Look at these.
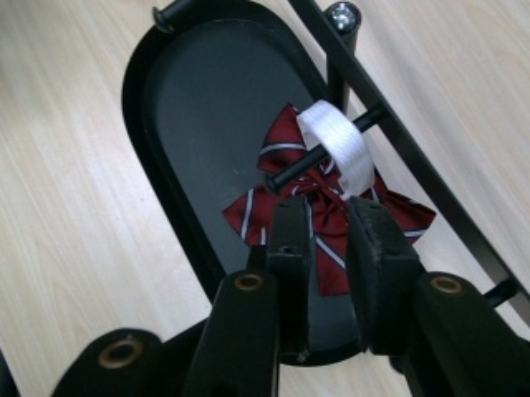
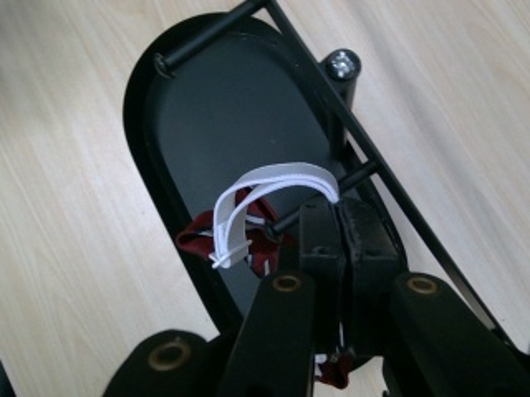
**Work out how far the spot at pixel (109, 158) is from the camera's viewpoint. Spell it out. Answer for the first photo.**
Thirty-two centimetres

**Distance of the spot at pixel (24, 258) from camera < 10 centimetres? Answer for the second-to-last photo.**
No

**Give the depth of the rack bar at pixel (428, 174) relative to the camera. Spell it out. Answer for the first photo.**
Ten centimetres

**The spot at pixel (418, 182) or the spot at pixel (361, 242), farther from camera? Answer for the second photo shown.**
The spot at pixel (418, 182)

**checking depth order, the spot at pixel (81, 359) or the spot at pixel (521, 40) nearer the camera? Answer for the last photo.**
The spot at pixel (521, 40)

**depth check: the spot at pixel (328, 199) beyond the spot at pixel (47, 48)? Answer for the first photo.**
No

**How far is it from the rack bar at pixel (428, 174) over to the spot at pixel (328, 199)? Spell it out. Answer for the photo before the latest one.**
Sixteen centimetres

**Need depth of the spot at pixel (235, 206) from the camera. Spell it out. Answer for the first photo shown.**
Twenty-nine centimetres

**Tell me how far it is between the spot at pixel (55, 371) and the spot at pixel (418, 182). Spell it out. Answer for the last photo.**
Thirty-four centimetres

